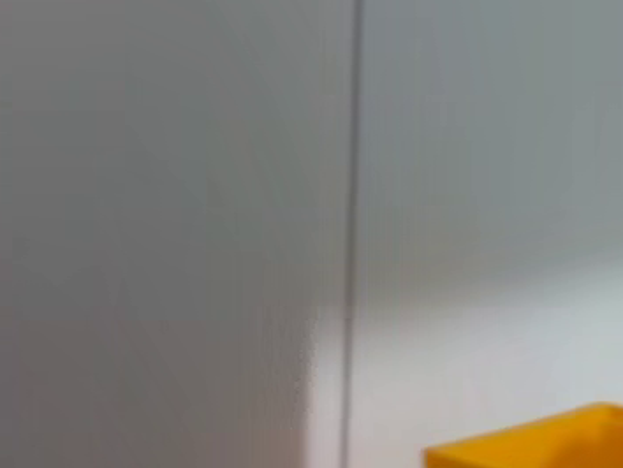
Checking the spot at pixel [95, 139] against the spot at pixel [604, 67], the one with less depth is the spot at pixel [95, 139].
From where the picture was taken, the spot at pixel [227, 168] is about 46.3cm away.
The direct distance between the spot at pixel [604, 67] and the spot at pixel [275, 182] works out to 33.1cm.
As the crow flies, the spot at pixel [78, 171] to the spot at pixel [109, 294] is 5.1cm.
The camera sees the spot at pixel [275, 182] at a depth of 48.8cm.
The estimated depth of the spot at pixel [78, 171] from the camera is 40.0cm.
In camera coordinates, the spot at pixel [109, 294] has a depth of 41.8cm.
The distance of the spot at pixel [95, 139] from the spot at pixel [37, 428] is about 11.0cm.
